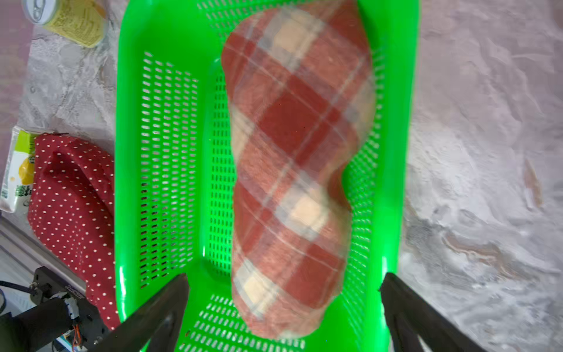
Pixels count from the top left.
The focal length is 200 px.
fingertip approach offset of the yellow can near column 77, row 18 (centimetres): 28.7
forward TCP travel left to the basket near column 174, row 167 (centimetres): 16.4
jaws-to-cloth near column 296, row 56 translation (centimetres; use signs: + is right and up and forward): +1.0, +9.5, +11.4
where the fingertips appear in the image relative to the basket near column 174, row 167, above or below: below
